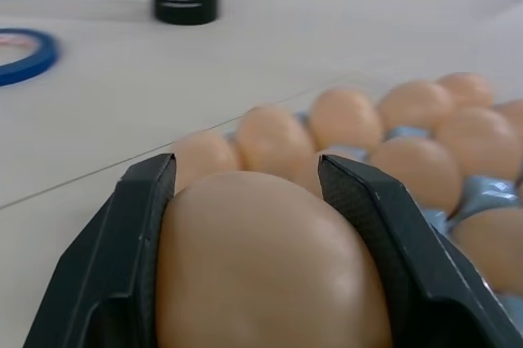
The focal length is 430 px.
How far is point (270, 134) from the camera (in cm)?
20.1
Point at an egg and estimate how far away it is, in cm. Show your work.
Location: (273, 292)
Edges: (158, 285), (379, 285)
Apparent span = 379 - 158 = 221 px
Actual span: about 3.6 cm
Distance = focal length * actual span / apparent span = 430 * 3.6 / 221 = 7.0 cm
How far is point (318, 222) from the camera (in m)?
0.074
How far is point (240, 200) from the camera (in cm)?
7.9
